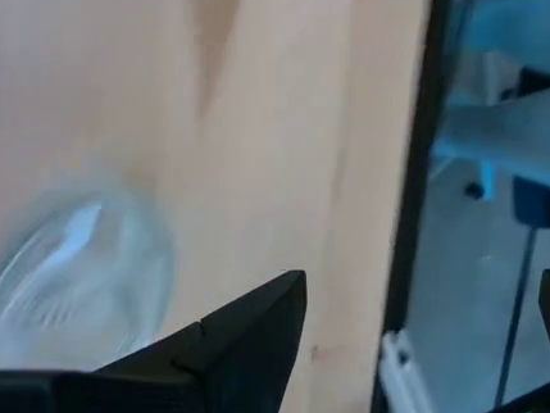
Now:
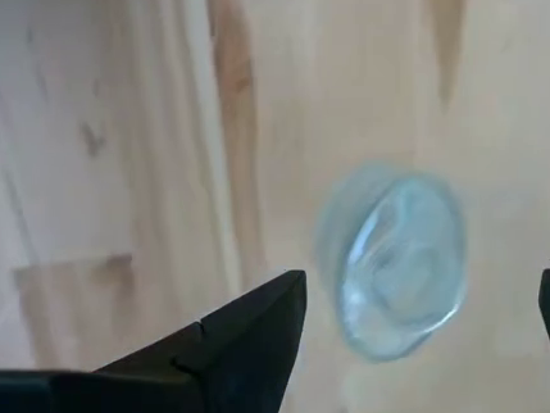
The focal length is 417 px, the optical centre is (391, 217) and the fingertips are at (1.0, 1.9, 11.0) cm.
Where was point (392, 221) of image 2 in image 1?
[66, 242]
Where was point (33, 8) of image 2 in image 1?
out of view
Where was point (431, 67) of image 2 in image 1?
[190, 69]
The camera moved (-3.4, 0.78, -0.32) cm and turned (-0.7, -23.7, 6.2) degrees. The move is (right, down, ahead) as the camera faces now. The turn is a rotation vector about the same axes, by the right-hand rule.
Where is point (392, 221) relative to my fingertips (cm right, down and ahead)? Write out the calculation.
In image 1: (66, 242)
Lens distortion: small
Corrected for the turn = (66, 242) rotated by (0.7, 23.7, -6.2) degrees = (288, 253)
Shift in x = 288 − 392 = -104 px
Pixels from centre = 288 − 391 = -103 px
Depth = (focal length × move right − pixels from centre × move ahead) / shift = (417 × (-3.4) − (-103) × (-0.32)) / (-104) = (-1417.8 − 32.96) / (-104) = -1450.76 / (-104) = 13.9 cm
Right of the camera = (x − centre x) × depth / focal length = (392 − 391) × 13.9 / 417 = 0.0 cm
Down from the camera = (y − centre y) × depth / focal length = (221 − 217) × 13.9 / 417 = 0.1 cm
Offset = (right, down, depth) − fingertips = (0.0, 0.1, 13.9) − (1.0, 1.9, 11.0) = (-1.0, -1.8, 2.9) cm
Would closing now pinch that exact spot? no
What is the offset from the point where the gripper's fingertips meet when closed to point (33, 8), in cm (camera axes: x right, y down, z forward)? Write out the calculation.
In image 1: out of view, so can't triangulate
Depth ≈ 15.6 cm
Right of the camera = (x − centre x) × depth / focal length = (33 − 391) × 15.6 / 417 = -13.4 cm
Down from the camera = (y − centre y) × depth / focal length = (8 − 217) × 15.6 / 417 = -7.8 cm
Offset = (right, down, depth) − fingertips = (-13.4, -7.8, 15.6) − (1.0, 1.9, 11.0) = (-14.4, -9.7, 4.6) cm
Would closing now pinch that exact spot? no
